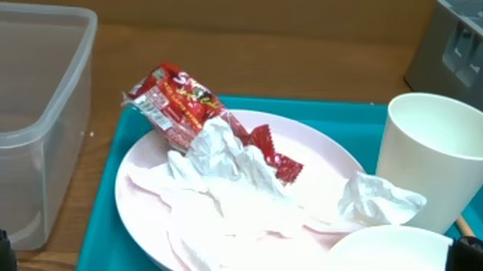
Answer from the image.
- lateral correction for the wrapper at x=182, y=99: Left.
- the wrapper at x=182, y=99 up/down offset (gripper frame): 3.3 inches down.
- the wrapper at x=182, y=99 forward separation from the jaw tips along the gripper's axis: 9.4 inches.
